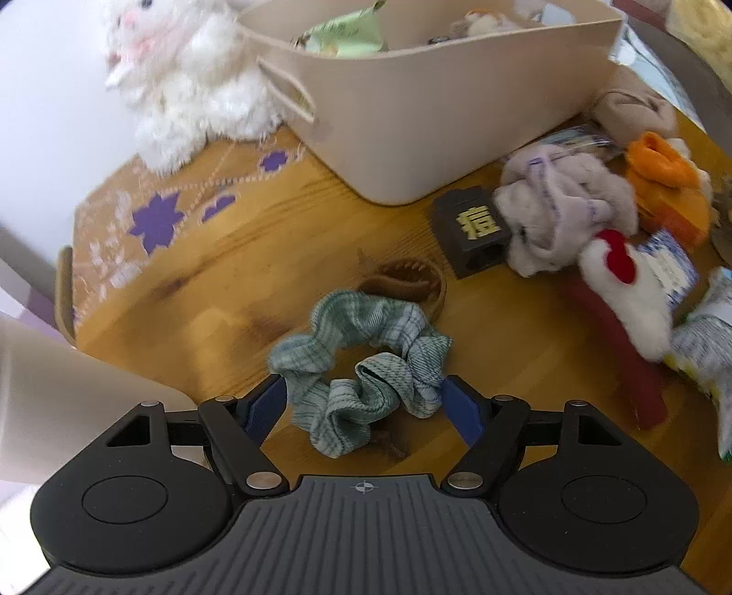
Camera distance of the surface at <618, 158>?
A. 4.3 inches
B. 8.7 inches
B. 8.7 inches

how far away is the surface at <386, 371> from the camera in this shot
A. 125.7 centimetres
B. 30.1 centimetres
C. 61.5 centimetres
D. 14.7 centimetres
D. 14.7 centimetres

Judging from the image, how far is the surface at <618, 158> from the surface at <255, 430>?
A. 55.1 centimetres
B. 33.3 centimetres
B. 33.3 centimetres

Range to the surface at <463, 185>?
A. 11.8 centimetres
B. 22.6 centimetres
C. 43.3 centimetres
B. 22.6 centimetres

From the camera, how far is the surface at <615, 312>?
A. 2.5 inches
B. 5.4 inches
B. 5.4 inches

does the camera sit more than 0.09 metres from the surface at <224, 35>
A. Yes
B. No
A. Yes

